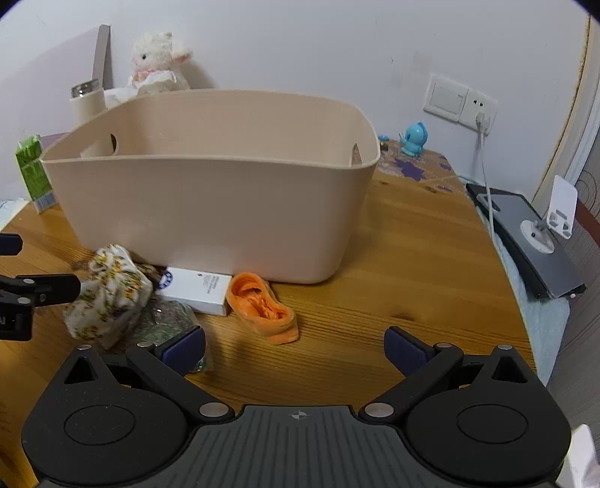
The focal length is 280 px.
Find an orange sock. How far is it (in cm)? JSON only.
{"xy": [282, 321], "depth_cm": 18.0}
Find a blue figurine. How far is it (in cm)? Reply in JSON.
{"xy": [415, 137], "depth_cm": 46.8}
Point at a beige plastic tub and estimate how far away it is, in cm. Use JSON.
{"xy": [230, 182], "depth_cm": 15.4}
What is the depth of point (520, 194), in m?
0.552
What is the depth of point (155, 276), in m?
0.213
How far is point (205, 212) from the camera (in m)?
0.173
